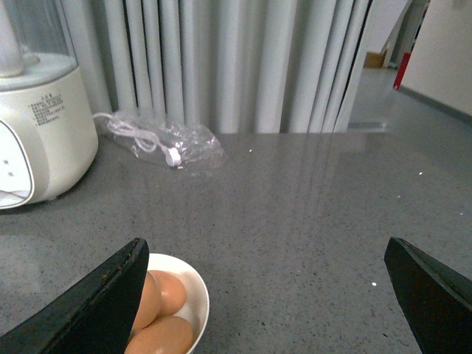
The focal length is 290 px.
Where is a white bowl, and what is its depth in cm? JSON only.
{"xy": [195, 310], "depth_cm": 26.4}
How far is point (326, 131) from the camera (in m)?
0.712
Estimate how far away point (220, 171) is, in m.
0.525
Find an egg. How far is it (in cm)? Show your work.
Location: (169, 335)
Edges: (136, 334), (192, 334)
Apparent size = 192 - 136 = 56 px
Physical size ≈ 4.4 cm
Distance = focal length · physical size / apparent size = 290 · 4.4 / 56 = 22.8 cm
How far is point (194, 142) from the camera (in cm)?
51.7
